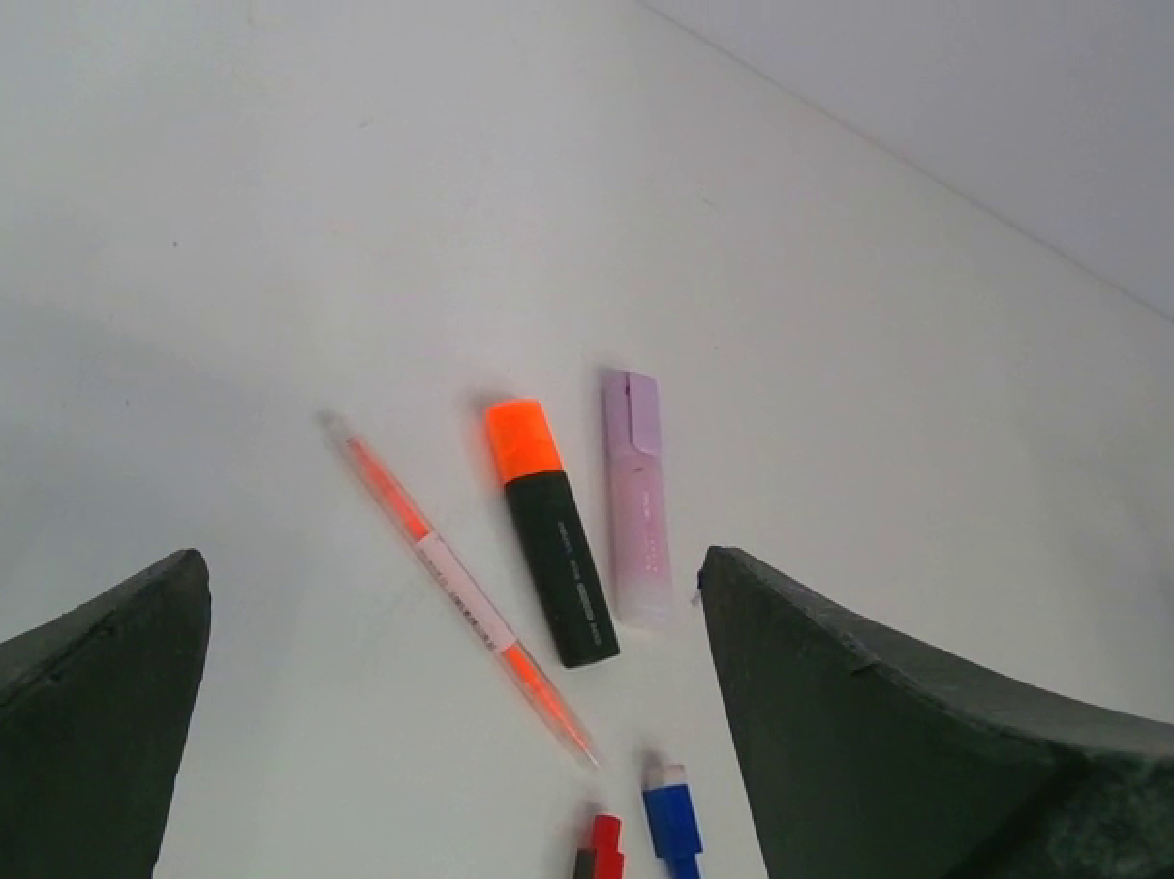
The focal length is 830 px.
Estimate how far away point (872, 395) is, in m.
0.48
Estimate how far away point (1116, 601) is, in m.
0.50
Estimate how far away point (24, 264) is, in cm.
28.4
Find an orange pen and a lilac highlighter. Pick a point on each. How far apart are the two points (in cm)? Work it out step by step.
Orange pen: at (436, 556), depth: about 30.1 cm
Lilac highlighter: at (642, 581), depth: about 33.0 cm
Difference across the image: about 8.1 cm
Depth difference = 33.0 - 30.1 = 2.9 cm
Straight-line distance = sqrt(difference across the image^2 + depth difference^2) = sqrt(8.1^2 + 2.9^2) = 8.6 cm
